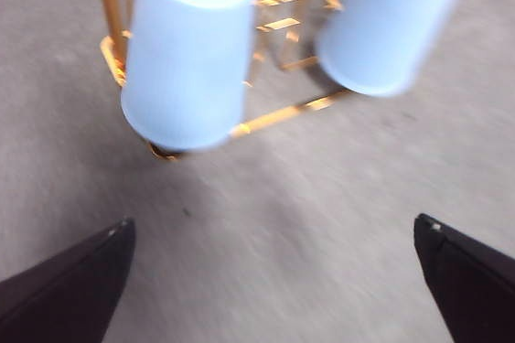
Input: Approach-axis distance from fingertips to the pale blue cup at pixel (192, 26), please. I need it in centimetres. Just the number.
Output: 10.1
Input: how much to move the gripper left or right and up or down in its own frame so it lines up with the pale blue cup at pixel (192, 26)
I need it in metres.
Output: left by 0.042, up by 0.055
